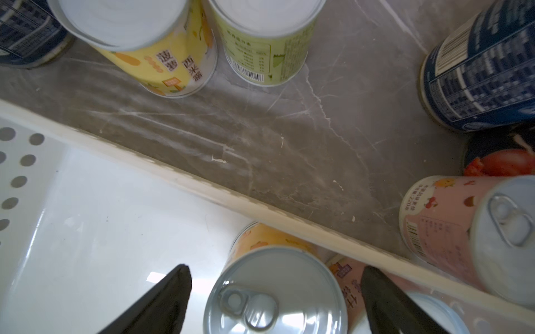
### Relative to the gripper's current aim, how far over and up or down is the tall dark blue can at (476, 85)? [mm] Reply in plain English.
Slide 139 millimeters right and 78 millimeters up.

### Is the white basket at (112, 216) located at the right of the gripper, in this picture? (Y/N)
N

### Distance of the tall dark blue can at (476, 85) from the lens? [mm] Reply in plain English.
Looks like 130 millimeters.

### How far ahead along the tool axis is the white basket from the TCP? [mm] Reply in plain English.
Around 57 millimeters forward.

